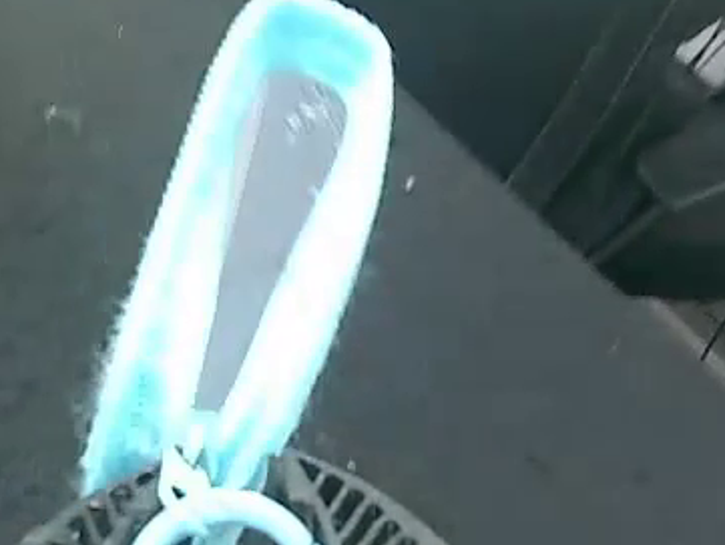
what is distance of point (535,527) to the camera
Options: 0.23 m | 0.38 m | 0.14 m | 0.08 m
0.38 m
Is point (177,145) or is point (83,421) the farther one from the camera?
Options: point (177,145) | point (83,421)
point (177,145)
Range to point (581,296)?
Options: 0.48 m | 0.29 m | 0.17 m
0.48 m
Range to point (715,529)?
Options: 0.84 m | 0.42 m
0.42 m
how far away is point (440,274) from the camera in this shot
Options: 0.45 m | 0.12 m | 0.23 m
0.45 m
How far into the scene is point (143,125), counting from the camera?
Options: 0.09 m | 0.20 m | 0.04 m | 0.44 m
0.44 m
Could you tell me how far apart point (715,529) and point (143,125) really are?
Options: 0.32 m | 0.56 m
0.32 m
